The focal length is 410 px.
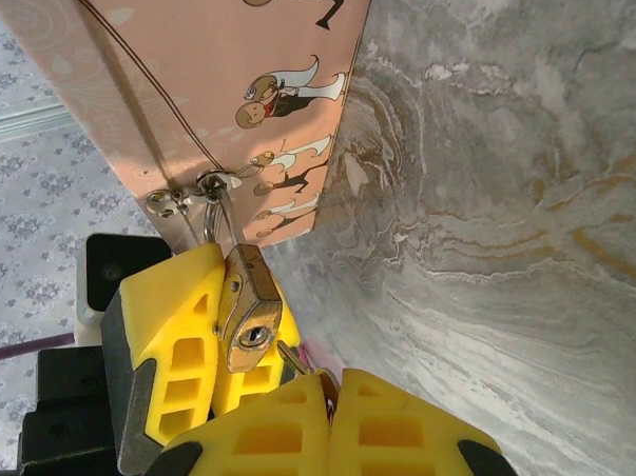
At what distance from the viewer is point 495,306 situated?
0.351ft

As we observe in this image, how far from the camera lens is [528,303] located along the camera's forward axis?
0.094 metres

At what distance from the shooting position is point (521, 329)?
0.326ft

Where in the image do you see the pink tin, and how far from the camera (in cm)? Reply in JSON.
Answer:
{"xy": [197, 81], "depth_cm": 11.5}

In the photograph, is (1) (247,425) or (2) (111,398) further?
(2) (111,398)

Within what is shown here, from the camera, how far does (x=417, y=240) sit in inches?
5.39

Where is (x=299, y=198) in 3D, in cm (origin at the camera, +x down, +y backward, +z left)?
(-2.1, -21.9, 1.0)

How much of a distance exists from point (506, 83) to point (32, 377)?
0.757 meters

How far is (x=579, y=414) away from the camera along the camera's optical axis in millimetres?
90

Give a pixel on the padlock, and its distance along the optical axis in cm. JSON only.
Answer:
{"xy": [248, 308], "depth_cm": 10.8}

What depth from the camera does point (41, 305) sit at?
64.7 cm

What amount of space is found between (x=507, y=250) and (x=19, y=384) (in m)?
0.751

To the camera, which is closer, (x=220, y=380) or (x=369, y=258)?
(x=220, y=380)

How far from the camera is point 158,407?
0.391 feet

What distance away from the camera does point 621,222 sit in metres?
0.065

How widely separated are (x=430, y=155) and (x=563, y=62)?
0.048 meters

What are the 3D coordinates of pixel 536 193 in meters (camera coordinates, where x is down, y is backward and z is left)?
(-0.009, -0.080, -0.043)

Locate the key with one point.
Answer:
(295, 357)

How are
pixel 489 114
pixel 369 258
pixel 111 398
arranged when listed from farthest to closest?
1. pixel 369 258
2. pixel 111 398
3. pixel 489 114

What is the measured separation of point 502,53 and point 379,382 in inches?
2.71

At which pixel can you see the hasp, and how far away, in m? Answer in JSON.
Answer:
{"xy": [188, 199], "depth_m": 0.164}
